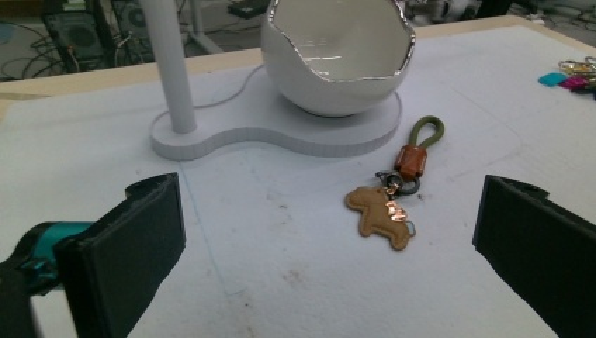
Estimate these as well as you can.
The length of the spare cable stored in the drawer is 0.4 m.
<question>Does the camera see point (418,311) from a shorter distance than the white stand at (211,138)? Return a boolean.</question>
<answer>True</answer>
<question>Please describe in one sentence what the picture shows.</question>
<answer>The picture shows a white bowl with a jagged, silvery rim on a pale stand, beside a brown animal-shaped keychain with a green loop, with dark gripper fingers at the sides.</answer>
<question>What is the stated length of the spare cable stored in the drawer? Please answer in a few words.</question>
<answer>0.4 m</answer>
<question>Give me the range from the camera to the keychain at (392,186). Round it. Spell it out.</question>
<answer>Twenty-four centimetres.</answer>
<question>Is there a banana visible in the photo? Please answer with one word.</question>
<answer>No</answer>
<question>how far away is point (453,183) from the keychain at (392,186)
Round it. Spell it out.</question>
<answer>Six centimetres.</answer>
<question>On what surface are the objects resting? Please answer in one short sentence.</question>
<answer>The objects are resting on a white tabletop.</answer>
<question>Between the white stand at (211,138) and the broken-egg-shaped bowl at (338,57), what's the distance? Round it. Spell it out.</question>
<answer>Sixteen centimetres.</answer>
